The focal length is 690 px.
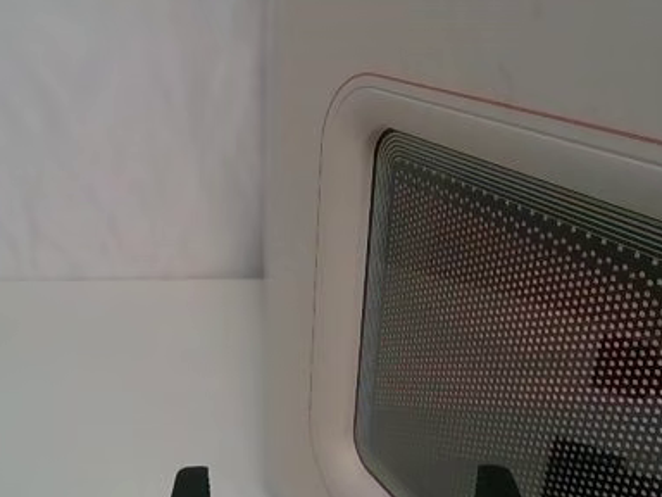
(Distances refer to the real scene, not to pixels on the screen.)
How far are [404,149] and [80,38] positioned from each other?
36.9 cm

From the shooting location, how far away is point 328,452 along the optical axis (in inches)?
10.93

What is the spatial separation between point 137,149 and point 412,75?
0.384 metres

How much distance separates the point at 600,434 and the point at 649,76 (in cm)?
8.4

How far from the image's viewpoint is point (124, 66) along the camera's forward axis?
19.76 inches

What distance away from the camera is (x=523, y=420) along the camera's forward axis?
185 mm

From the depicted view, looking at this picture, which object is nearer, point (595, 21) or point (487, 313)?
point (595, 21)

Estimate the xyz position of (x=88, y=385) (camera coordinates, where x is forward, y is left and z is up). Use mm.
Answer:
(434, 156, -88)

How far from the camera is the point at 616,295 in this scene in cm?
15.3

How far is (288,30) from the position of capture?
235 mm

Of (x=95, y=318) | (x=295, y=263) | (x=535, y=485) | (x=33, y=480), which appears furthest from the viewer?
(x=95, y=318)

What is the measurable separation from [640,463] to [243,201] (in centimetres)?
43.8

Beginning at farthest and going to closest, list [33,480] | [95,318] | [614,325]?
[95,318], [33,480], [614,325]

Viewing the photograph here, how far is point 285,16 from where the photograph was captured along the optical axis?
9.21 inches

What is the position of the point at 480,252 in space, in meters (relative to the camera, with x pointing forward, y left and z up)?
(0.188, -0.040, -0.001)

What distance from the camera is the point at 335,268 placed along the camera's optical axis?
25.1 centimetres

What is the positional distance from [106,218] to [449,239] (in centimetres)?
41.1

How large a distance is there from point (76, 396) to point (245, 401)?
10.6 centimetres

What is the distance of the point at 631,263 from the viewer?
0.489 feet

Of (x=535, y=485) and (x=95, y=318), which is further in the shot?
(x=95, y=318)

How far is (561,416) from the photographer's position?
173 mm

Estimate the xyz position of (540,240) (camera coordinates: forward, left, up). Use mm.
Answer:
(170, -51, 2)

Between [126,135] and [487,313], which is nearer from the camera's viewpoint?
[487,313]
